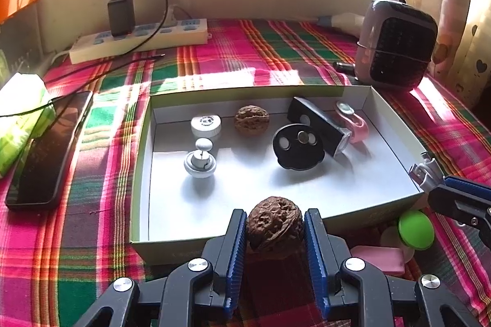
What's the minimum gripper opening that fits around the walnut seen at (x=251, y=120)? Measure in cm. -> Just about 3.2 centimeters.
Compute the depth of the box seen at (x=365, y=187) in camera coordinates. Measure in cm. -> About 21.4 centimeters from the camera.
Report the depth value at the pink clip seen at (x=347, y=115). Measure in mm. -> The pink clip seen at (x=347, y=115) sits about 251 millimeters away.
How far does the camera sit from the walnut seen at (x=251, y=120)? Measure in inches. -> Its depth is about 8.7 inches.
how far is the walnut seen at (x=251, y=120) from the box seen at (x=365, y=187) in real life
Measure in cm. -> Approximately 11.8 centimeters.
